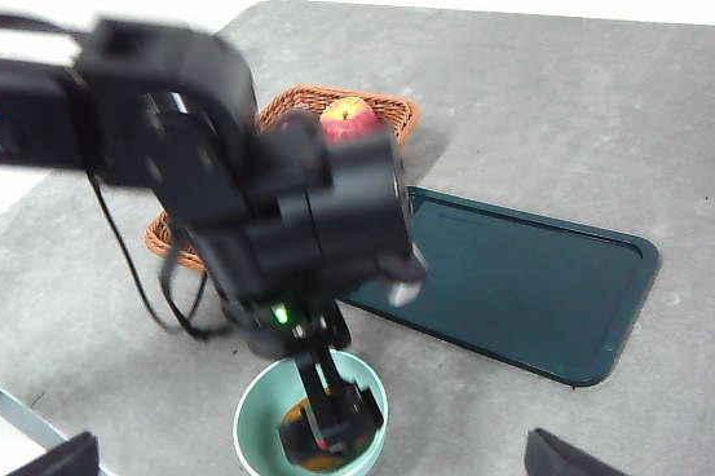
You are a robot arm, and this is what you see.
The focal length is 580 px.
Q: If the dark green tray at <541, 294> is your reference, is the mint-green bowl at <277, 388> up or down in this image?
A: down
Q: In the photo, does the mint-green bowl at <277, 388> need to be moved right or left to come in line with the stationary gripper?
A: right
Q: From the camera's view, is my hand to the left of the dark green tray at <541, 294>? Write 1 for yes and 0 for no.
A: 1
